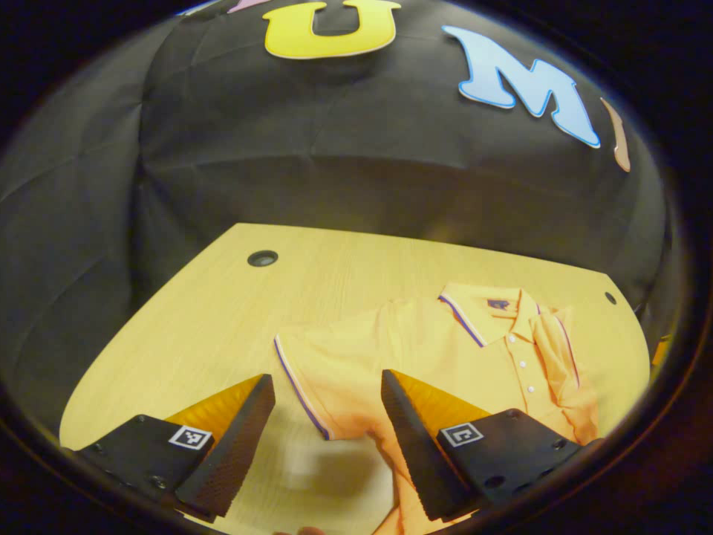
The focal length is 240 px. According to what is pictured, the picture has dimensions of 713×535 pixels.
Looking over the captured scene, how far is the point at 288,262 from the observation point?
1.341 ft

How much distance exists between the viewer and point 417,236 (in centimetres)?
51.7

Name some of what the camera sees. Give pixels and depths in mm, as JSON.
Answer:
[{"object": "counter", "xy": [209, 319], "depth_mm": 274}]

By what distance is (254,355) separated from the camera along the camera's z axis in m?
0.238

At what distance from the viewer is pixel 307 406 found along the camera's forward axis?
0.178 meters

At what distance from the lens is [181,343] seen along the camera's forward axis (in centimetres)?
23.1

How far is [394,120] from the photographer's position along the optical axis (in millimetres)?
376

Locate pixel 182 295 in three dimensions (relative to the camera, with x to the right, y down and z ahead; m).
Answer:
(-0.278, 0.050, 0.305)

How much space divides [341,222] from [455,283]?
281 mm

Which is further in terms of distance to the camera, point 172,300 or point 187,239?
point 187,239

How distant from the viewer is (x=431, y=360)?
241mm

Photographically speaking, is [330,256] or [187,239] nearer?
[330,256]

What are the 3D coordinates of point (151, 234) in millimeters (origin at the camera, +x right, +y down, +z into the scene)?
(-697, -138, 587)

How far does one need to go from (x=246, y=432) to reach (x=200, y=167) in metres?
0.646

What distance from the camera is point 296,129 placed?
15.92 inches

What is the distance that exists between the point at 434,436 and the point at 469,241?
0.519 metres

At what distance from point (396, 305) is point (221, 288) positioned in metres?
0.269

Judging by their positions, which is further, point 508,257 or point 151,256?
point 151,256
